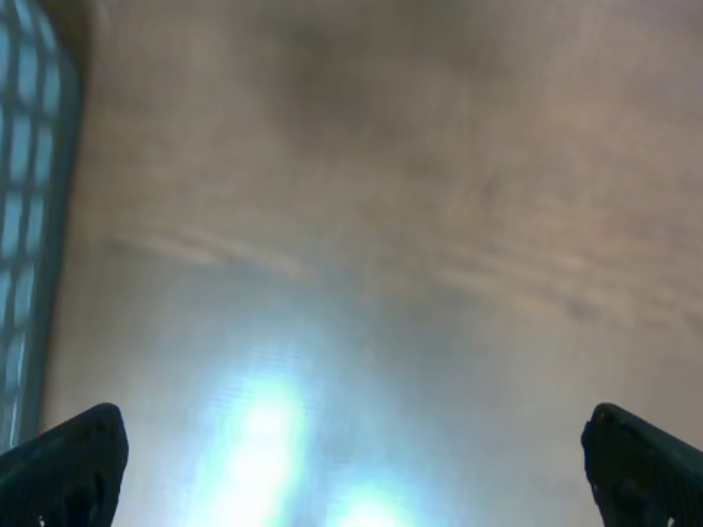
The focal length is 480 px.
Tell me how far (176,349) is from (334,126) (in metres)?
0.174

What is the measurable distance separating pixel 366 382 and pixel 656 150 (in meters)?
0.242

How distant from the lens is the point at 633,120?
30.5 cm

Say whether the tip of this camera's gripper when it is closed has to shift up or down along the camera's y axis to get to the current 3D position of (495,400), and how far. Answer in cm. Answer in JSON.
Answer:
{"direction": "down", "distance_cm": 5.6}

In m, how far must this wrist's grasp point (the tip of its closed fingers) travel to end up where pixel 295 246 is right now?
0.215

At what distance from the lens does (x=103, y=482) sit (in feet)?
0.296

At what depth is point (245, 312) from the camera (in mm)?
304

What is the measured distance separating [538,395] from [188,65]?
309mm

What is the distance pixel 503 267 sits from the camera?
308 millimetres

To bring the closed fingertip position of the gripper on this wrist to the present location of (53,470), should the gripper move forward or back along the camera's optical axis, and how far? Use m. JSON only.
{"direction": "back", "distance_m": 0.018}

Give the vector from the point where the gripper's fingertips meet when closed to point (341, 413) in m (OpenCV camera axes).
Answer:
(-0.005, 0.064, 0.214)

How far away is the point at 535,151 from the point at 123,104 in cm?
26.1

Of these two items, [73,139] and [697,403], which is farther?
[697,403]

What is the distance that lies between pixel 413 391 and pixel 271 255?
127mm

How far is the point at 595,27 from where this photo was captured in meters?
0.301

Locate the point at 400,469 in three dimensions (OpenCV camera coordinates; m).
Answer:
(0.032, 0.136, 0.313)

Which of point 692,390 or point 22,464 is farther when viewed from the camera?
point 692,390

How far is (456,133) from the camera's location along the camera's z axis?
30.2 centimetres

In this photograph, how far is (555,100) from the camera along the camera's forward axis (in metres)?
0.303

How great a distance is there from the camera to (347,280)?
305 mm

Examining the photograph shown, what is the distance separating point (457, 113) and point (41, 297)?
0.273 m

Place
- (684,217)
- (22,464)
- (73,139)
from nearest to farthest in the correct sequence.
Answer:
(22,464), (73,139), (684,217)

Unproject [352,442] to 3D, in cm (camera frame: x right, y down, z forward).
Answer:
(0.0, 11.8, 31.1)

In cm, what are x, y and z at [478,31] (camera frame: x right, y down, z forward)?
(8.0, -14.7, 29.9)

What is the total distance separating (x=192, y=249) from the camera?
11.82 inches

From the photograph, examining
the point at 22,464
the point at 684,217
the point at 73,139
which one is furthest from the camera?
the point at 684,217

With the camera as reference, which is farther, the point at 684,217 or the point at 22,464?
the point at 684,217
